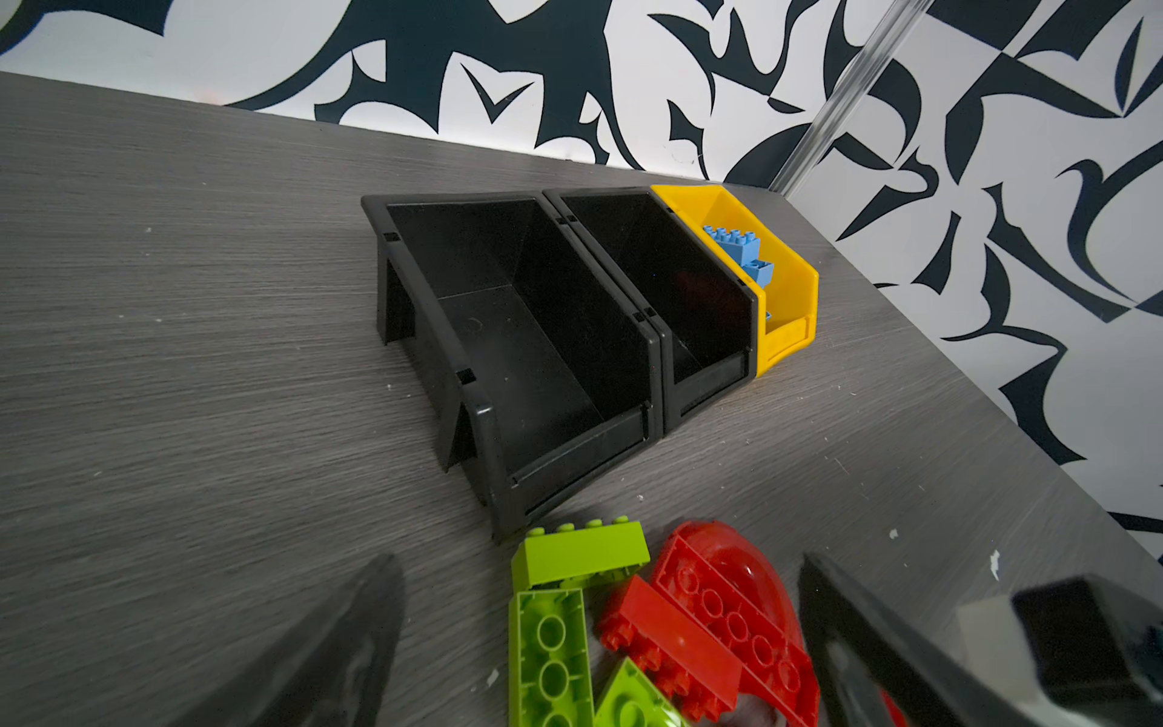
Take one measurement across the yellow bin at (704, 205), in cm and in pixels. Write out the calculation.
Physical span ~ 18.7 cm
Opposite edges: (709, 185), (801, 348)
Span in pixels = sqrt((801 - 709)**2 + (348 - 185)**2) = 187 px
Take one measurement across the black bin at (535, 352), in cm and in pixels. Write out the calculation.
Physical span ~ 18.4 cm
Opposite edges: (412, 196), (599, 472)
Span in pixels = sqrt((599 - 412)**2 + (472 - 196)**2) = 333 px
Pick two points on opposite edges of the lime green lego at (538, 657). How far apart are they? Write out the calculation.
Physical span ~ 3.5 cm
Opposite edges: (509, 658), (588, 657)
Span in pixels = sqrt((588 - 509)**2 + (658 - 657)**2) = 79 px
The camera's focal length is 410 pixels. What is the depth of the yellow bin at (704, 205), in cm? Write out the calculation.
Depth = focal length * physical span / span in pixels = 410 * 18.7 / 187 = 41.0 cm
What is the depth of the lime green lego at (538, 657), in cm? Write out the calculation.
Depth = focal length * physical span / span in pixels = 410 * 3.5 / 79 = 18.2 cm
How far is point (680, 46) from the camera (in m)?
0.542
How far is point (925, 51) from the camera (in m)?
0.634
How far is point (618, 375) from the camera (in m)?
0.269
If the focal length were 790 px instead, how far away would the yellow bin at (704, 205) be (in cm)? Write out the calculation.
Depth = focal length * physical span / span in pixels = 790 * 18.7 / 187 = 79.0 cm
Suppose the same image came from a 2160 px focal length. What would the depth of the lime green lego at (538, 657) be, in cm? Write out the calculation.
Depth = focal length * physical span / span in pixels = 2160 * 3.5 / 79 = 95.7 cm
